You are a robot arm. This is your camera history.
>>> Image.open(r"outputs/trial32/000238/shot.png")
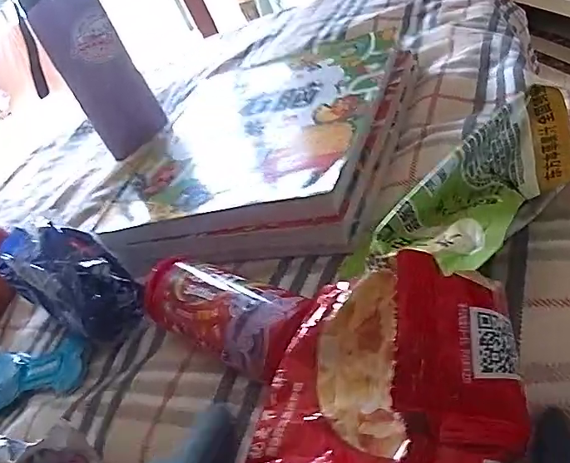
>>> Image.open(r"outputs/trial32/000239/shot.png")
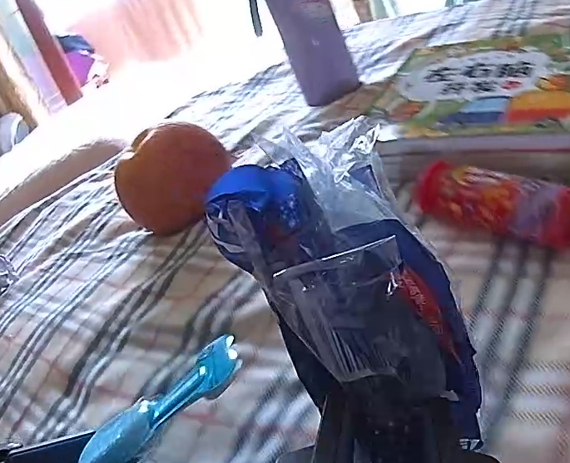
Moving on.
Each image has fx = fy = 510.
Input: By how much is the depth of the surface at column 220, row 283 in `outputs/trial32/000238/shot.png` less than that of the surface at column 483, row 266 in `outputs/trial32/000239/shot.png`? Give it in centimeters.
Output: 3.9 cm.
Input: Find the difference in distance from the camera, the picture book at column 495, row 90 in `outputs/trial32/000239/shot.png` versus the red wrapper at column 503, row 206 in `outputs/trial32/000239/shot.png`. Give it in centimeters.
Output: 9.7 cm.
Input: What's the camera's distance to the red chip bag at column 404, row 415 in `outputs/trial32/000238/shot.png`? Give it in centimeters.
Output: 9.6 cm.
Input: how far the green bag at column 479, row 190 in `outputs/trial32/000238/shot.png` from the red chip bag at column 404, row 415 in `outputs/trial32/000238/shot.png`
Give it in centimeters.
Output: 11.0 cm.
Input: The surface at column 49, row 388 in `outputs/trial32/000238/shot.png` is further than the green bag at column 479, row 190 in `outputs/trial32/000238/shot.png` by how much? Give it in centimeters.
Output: 6.1 cm.
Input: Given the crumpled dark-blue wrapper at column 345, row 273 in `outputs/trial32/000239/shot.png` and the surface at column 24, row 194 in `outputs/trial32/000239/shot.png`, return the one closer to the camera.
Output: The crumpled dark-blue wrapper at column 345, row 273 in `outputs/trial32/000239/shot.png`.
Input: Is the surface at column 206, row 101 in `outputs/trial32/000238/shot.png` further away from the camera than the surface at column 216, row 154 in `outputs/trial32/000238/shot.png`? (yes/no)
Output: Yes.
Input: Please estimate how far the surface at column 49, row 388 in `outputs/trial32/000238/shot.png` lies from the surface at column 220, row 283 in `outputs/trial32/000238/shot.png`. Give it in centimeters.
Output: 12.5 cm.
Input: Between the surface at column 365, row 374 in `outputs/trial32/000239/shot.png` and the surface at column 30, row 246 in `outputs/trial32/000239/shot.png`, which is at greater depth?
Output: The surface at column 30, row 246 in `outputs/trial32/000239/shot.png`.
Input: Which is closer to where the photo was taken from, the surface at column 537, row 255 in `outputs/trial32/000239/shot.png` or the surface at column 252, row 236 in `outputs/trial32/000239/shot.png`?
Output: The surface at column 252, row 236 in `outputs/trial32/000239/shot.png`.
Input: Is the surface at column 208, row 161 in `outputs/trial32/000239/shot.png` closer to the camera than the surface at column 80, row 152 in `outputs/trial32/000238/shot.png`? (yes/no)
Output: Yes.
